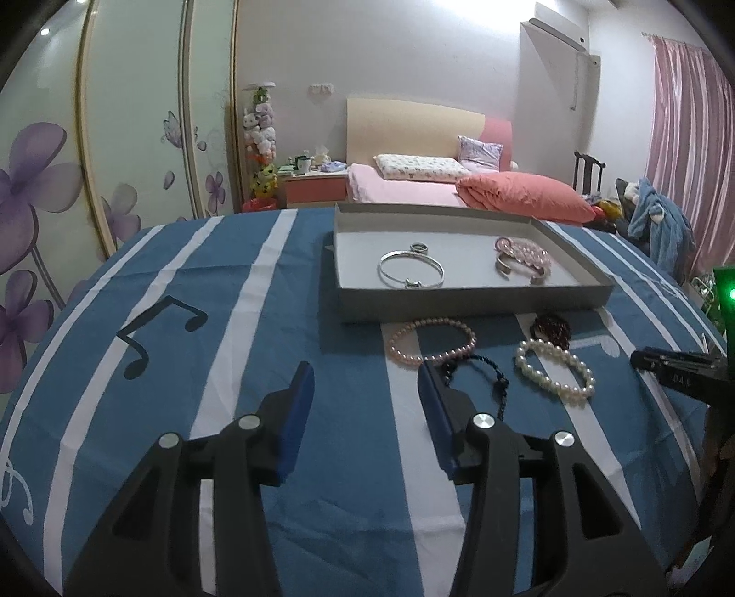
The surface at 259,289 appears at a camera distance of 26.2 cm.
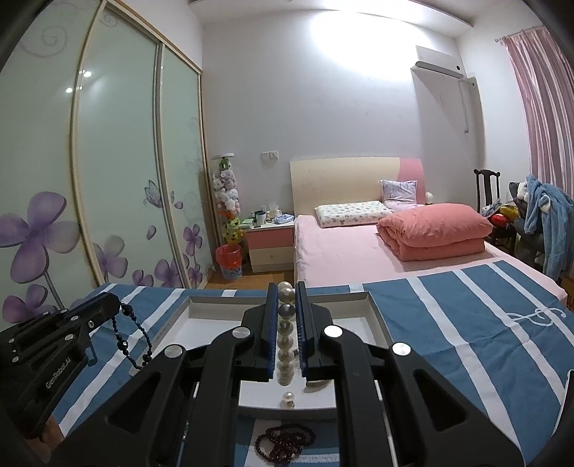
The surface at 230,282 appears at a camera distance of 199.9 cm.
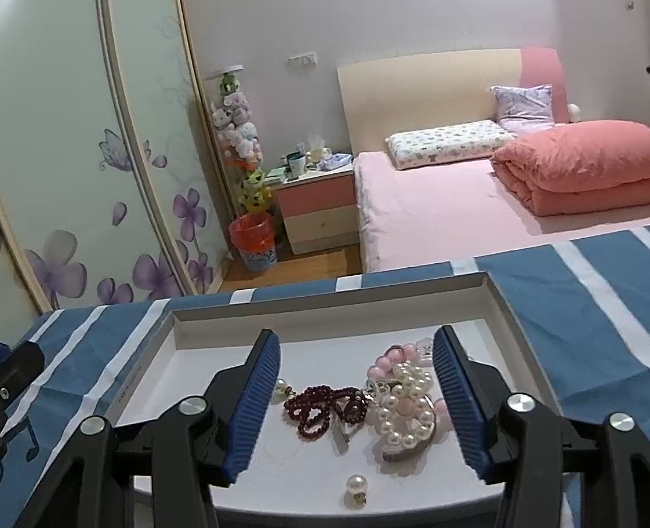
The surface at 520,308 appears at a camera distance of 29.4 cm.
